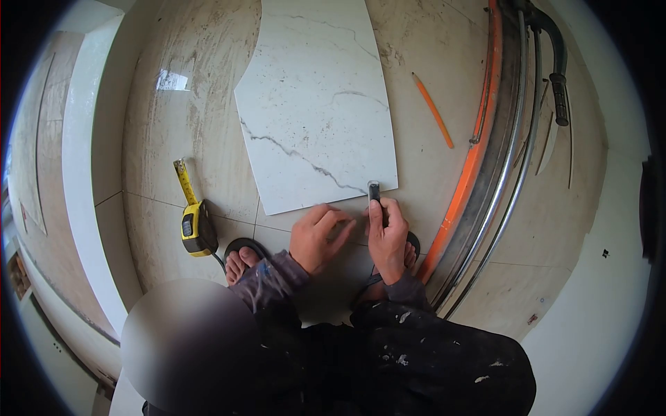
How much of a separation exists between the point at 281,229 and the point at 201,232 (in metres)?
0.15

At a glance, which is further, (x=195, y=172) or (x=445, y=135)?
(x=445, y=135)

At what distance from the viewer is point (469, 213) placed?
1.377 ft

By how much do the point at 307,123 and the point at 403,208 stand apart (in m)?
0.25

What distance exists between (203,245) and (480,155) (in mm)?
569

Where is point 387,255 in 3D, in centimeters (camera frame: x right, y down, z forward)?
(9.4, 7.6, 34.1)

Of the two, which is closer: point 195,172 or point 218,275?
point 195,172

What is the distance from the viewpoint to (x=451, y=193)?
42.4cm

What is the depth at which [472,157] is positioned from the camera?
0.38 m

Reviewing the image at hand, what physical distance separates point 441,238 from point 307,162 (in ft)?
1.12

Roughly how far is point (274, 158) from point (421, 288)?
343 mm

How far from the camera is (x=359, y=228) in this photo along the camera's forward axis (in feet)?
1.33

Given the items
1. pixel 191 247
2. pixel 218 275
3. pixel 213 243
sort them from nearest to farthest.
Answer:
pixel 191 247, pixel 213 243, pixel 218 275

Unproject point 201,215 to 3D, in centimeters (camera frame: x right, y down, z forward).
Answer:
(-22.4, 1.0, 32.3)

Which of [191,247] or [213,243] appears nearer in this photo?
[191,247]

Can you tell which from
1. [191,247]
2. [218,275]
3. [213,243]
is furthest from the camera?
[218,275]

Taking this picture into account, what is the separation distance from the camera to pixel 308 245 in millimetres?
308

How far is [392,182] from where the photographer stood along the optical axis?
0.38 m

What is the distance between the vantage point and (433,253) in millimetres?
458

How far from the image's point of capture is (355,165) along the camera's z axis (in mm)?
358

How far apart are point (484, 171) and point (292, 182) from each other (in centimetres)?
40.9

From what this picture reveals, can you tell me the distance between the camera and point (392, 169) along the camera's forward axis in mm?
366

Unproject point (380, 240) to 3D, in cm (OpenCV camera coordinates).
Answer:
(8.2, 5.0, 34.3)
